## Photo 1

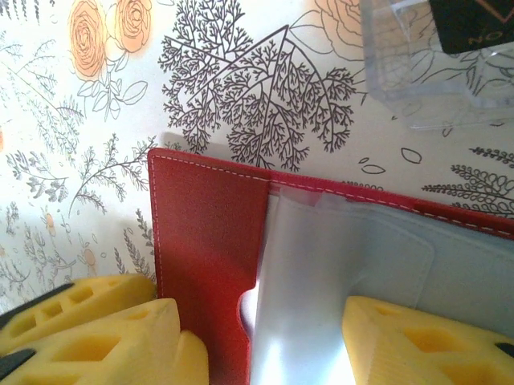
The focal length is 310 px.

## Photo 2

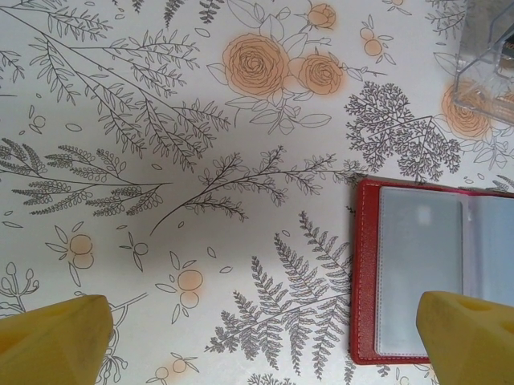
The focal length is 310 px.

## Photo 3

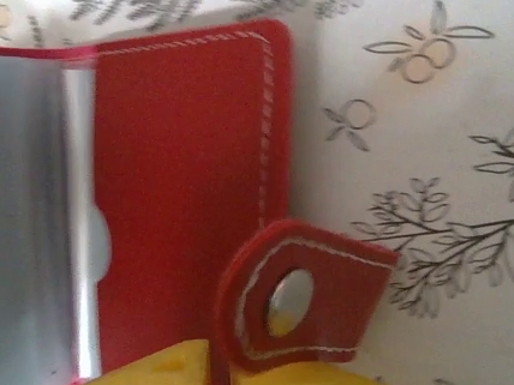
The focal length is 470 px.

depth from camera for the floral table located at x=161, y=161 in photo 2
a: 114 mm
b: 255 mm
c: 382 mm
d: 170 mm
d
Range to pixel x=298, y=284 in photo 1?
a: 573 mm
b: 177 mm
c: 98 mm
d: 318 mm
c
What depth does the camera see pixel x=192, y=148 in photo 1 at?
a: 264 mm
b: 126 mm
b
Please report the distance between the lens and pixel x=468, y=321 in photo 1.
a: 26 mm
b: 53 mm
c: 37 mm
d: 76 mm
d
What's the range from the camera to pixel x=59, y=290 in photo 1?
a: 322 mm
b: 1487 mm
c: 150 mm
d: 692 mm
c
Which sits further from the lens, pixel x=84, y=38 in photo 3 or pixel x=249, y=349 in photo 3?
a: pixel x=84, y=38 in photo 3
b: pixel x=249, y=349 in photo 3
a
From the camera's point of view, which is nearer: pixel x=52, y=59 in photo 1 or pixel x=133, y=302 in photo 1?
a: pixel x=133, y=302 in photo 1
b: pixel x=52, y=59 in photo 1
a
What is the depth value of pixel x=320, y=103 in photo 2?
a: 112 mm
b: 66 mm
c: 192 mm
c
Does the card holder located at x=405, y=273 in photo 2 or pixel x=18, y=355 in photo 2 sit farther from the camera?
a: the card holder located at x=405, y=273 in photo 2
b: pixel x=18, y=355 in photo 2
a
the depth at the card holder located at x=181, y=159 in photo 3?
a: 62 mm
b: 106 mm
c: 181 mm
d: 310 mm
b
